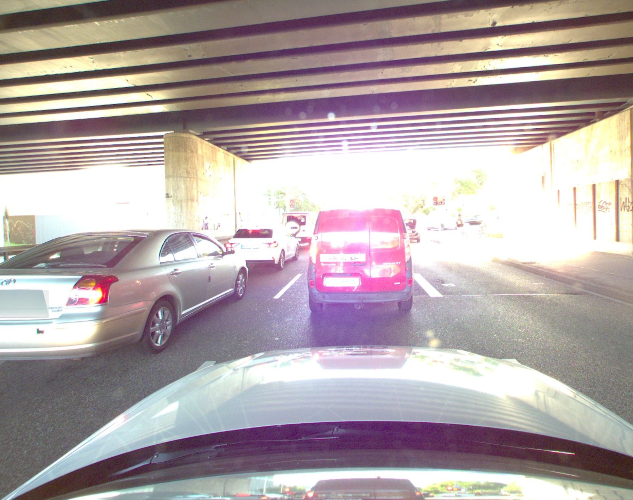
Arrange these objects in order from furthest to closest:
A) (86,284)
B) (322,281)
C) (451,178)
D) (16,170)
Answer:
1. (451,178)
2. (16,170)
3. (322,281)
4. (86,284)

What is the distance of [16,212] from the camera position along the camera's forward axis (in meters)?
30.3

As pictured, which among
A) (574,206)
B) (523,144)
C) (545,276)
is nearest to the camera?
(545,276)

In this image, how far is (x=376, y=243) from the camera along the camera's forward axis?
202 inches

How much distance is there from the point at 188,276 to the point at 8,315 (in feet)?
5.75

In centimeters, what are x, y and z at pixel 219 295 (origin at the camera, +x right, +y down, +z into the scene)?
(-160, 74, 593)

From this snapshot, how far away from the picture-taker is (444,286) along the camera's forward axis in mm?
7258

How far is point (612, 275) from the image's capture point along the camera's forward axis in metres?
6.77

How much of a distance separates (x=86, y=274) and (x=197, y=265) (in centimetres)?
163

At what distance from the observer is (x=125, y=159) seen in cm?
2040

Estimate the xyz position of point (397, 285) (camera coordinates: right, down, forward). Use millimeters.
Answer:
(1299, 547, 5143)

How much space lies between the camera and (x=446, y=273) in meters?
8.97

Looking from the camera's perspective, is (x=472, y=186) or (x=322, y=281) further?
(x=472, y=186)

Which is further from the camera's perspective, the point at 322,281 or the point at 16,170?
the point at 16,170

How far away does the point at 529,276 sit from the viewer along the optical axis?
8.07 m

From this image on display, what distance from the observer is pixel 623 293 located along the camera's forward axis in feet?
18.0

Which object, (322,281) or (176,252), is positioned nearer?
(176,252)

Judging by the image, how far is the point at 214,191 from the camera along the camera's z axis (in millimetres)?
14877

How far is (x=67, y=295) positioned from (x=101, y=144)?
1560cm

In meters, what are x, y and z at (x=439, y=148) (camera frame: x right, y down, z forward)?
(6.92, -5.60, 17.28)

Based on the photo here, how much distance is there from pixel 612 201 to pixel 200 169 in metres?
15.1

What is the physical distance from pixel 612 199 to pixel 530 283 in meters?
6.07

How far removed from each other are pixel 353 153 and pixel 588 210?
38.7 ft
